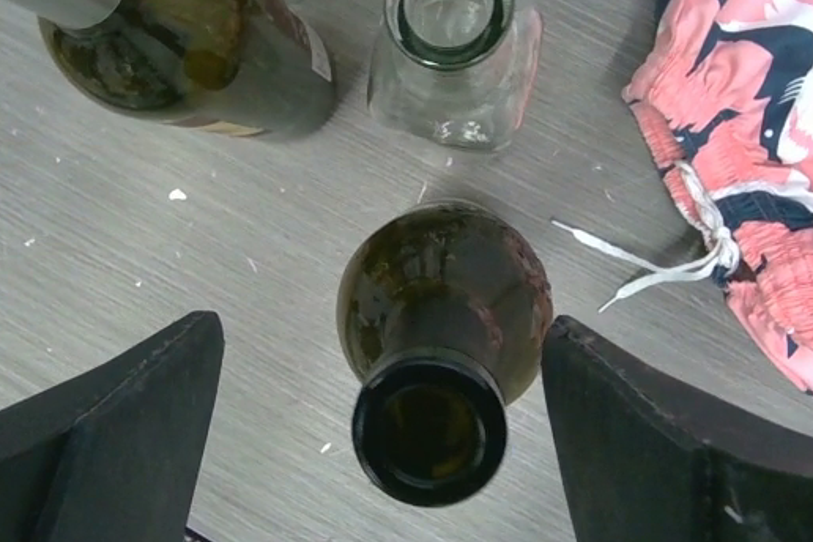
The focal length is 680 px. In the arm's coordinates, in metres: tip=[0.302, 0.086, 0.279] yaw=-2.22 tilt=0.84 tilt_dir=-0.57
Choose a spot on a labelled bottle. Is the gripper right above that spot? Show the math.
Labelled bottle: at (441, 292)
Spot straight below the gripper: (391, 302)
Offset right in the picture ≈ 0.014 m
Offset up in the picture ≈ 0.003 m
Picture right, in the arm's axes = (cos(yaw), sin(yaw)) = (cos(-2.22), sin(-2.22)) = (-0.605, -0.797)
Picture up, in the arm's axes = (-sin(yaw), cos(yaw)) = (0.797, -0.605)
Move = offset right * picture right + offset up * picture up = 0.014 * (-0.605, -0.797) + 0.003 * (0.797, -0.605) = (-0.006, -0.013) m
New position = tip + move = (0.302, 0.086) + (-0.006, -0.013) = (0.296, 0.073) m
Distance to move = sqrt((-0.006)^2 + (-0.013)^2) = 0.014 m
Lined up (within 0.02 m)? 0.014 < 0.02, so yes
